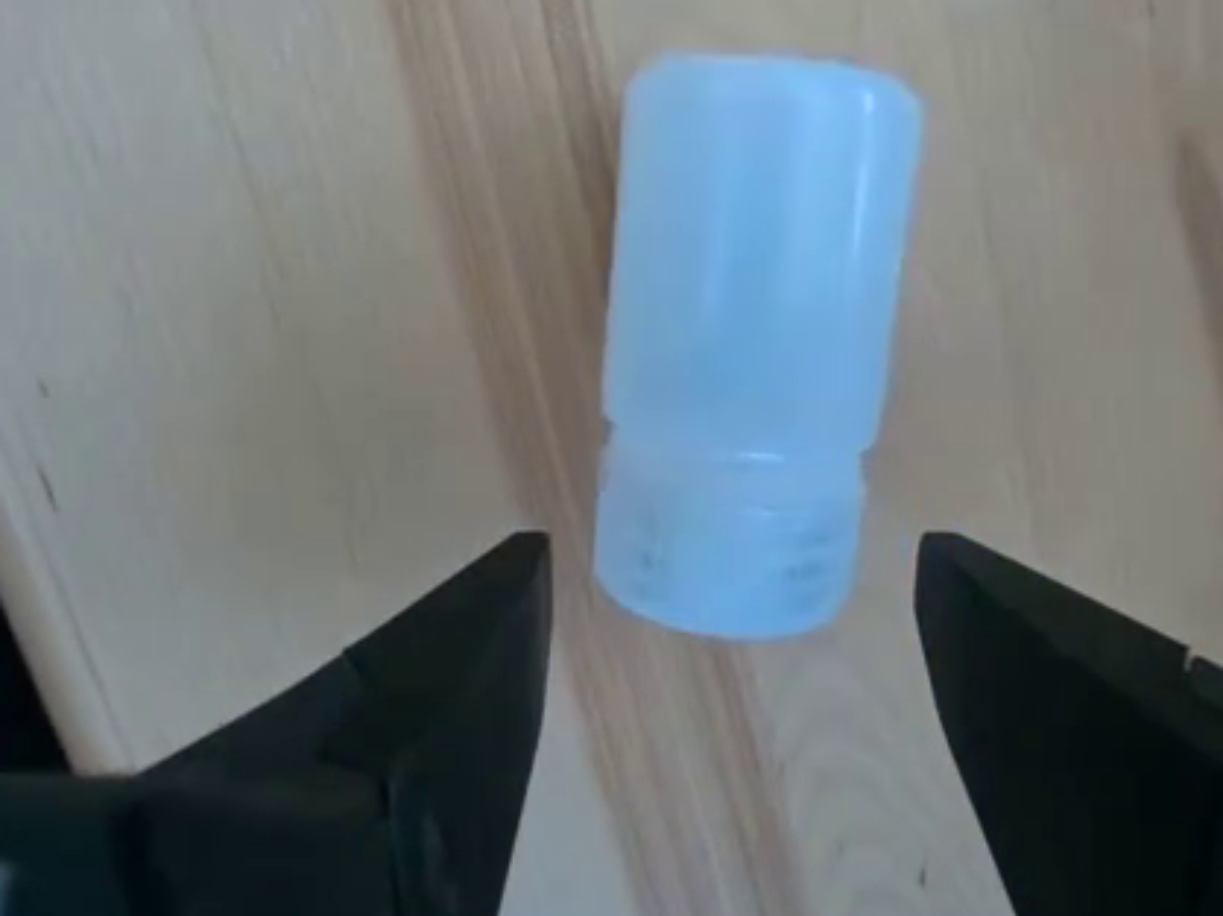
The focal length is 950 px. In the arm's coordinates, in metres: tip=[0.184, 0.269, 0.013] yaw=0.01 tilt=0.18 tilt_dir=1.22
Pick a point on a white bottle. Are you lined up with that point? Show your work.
White bottle: at (738, 338)
Going straight down, the gripper lands at: (754, 567)
Gap right in the image ~ -0.003 m
Gap up in the image ~ 0.027 m
Image right, in the arm's axes = (cos(yaw), sin(yaw)) = (cos(0.01), sin(0.01)) = (1.000, 0.010)
Image up, in the arm's axes = (-sin(yaw), cos(yaw)) = (-0.010, 1.000)
Move = gap right * image right + gap up * image up = -0.003 * (1.000, 0.010) + 0.027 * (-0.010, 1.000) = (-0.003, 0.027) m
Goal = tip + move = (0.184, 0.269) + (-0.003, 0.027) = (0.181, 0.296) m
Distance to move = sqrt((-0.003)**2 + 0.027**2) = 0.027 m
Lined up (within 0.02 m)? 0.027 >= 0.02, so no
